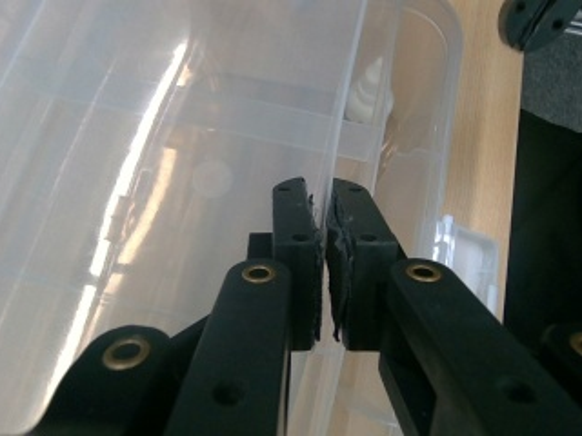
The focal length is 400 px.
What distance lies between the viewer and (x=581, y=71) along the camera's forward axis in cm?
104.2

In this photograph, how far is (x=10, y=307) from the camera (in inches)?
7.51

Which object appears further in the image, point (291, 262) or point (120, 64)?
point (120, 64)

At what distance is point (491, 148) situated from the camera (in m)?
0.303

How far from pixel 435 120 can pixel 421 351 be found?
0.167 meters

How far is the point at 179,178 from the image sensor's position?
0.208m

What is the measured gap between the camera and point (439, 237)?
18.1cm

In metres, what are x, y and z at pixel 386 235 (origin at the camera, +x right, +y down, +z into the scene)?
(0.021, 0.004, 0.085)

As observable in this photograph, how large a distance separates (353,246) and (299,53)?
16.8 cm

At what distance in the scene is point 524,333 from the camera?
1.009 ft

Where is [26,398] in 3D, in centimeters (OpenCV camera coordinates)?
(-12.6, 8.6, 18.5)

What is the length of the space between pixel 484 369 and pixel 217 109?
0.192 meters

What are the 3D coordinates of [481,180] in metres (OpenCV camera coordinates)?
(0.142, -0.028, 0.295)

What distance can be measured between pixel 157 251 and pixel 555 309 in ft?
0.955

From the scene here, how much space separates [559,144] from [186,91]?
0.361 metres

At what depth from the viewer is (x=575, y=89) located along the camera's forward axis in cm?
102.7

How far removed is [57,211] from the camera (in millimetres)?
200

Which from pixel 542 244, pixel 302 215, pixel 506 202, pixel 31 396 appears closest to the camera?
pixel 302 215

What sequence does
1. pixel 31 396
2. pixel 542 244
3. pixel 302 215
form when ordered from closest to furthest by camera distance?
1. pixel 302 215
2. pixel 31 396
3. pixel 542 244

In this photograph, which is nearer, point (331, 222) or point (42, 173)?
point (331, 222)

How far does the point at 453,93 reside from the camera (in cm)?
20.5

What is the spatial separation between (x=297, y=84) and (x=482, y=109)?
177mm

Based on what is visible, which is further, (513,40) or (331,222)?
(513,40)
